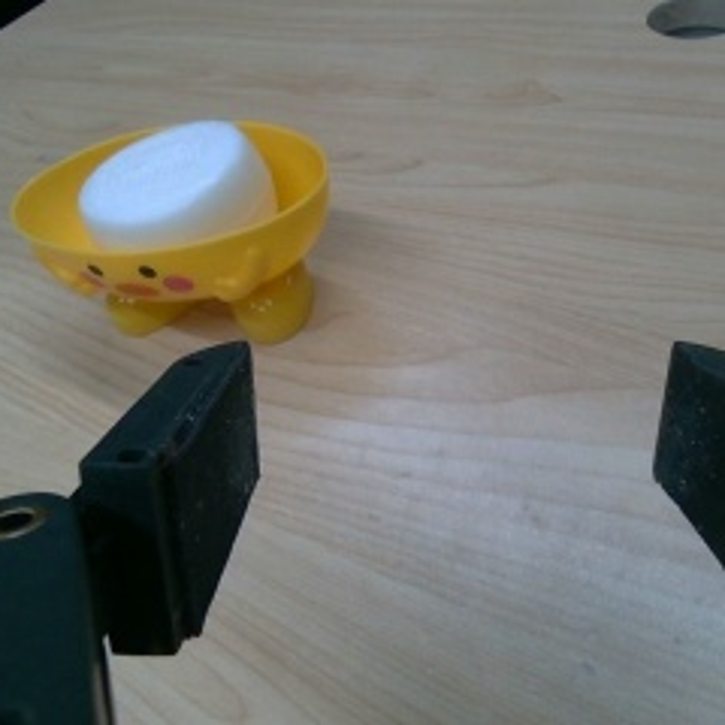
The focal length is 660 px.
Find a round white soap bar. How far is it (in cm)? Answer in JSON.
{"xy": [179, 188], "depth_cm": 21.3}
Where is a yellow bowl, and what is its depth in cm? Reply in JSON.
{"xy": [243, 267], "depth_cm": 21.5}
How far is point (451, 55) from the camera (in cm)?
36.8
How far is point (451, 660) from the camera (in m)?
0.17
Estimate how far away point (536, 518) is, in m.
0.19
